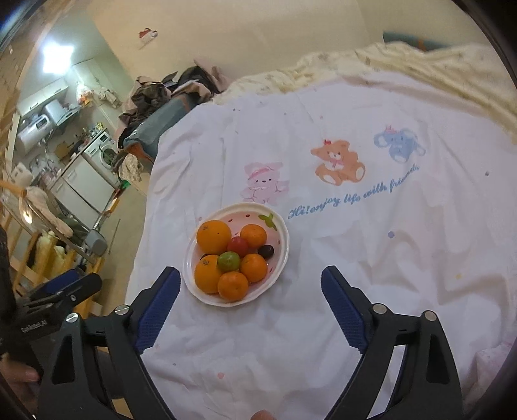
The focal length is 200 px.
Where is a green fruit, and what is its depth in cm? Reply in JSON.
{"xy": [228, 262], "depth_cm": 27.6}
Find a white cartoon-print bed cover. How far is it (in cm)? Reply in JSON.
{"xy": [388, 258], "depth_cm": 22.2}
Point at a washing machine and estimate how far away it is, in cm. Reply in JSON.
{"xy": [103, 152], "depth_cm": 213.6}
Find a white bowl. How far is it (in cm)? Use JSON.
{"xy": [281, 233], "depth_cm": 31.6}
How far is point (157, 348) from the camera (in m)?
0.25
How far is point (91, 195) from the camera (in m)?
1.95
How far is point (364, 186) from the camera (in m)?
0.31
